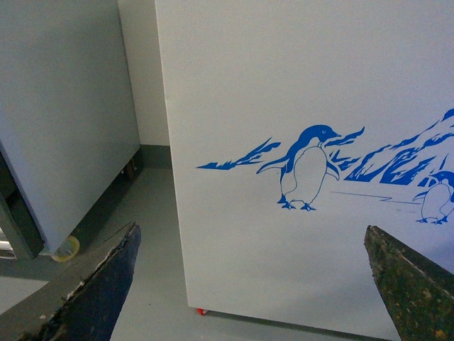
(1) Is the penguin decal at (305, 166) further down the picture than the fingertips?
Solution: No.
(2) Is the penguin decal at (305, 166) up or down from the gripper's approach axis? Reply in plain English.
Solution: In the gripper's own frame, the vertical direction toward the penguin decal at (305, 166) is down.
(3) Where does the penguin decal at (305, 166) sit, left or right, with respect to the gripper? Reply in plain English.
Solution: To line up with the penguin decal at (305, 166), the gripper must shift right.
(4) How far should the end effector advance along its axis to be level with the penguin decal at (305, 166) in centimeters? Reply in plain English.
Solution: Counting only the direction the gripper points, the penguin decal at (305, 166) is ahead of the jaw tips by 24.2 centimeters.
